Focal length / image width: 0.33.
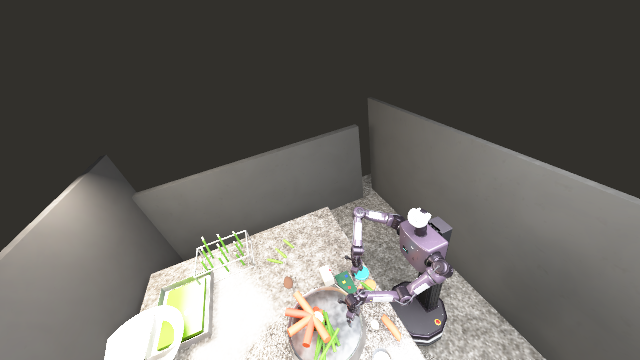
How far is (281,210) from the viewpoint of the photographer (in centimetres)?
342.4

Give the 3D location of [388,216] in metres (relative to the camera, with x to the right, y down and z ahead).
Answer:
(0.522, 0.278, 1.732)

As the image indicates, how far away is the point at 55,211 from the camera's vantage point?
1664 mm

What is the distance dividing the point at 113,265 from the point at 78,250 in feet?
1.148

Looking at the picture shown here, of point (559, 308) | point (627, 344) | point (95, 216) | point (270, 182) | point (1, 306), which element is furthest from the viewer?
point (270, 182)

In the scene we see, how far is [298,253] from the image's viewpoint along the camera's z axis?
86.33 inches

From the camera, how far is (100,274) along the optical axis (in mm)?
1848

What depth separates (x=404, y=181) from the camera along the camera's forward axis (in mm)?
2996

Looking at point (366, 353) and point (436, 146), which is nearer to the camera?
point (366, 353)

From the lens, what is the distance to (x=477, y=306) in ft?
7.495

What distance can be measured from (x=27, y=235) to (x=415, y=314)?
2932mm

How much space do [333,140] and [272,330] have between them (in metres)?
2.274

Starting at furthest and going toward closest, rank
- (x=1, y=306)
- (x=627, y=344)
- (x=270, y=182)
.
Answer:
(x=270, y=182) > (x=627, y=344) > (x=1, y=306)

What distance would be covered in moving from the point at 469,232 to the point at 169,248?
3.551m

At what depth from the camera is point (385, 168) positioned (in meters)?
3.359

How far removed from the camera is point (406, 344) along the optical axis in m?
1.468

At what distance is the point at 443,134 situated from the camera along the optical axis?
6.927 ft

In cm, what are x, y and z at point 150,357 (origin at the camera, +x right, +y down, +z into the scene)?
(-118.5, 124.1, 158.9)

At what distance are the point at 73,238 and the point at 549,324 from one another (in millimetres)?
3707

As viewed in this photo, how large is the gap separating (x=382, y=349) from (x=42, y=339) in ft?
6.615

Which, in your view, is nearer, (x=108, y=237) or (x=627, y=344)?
(x=627, y=344)

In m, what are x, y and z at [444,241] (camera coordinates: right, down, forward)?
(0.790, 0.390, 1.442)

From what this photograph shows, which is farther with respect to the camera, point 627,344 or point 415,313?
point 415,313
